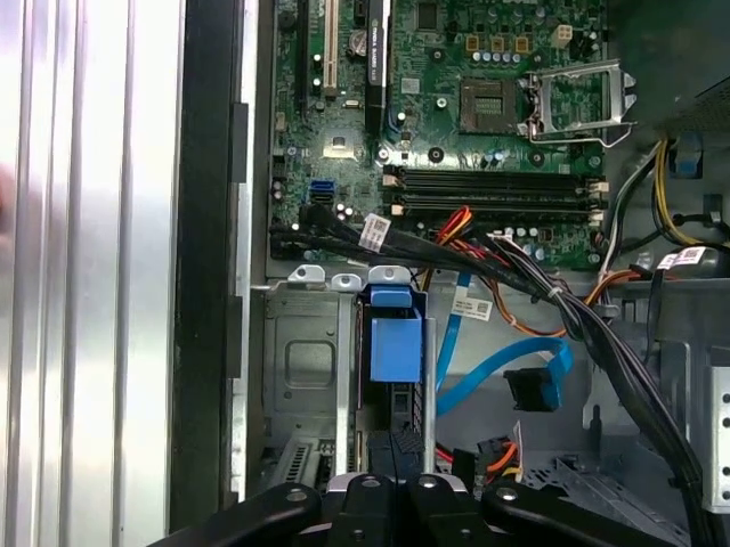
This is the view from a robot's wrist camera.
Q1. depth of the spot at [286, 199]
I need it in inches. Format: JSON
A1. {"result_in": 12.9}

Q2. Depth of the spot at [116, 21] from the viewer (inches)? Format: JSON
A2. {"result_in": 13.7}

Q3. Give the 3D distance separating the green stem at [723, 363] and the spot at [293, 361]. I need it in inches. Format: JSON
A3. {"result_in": null}

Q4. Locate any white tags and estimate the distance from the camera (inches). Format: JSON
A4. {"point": [375, 234], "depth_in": 10.1}

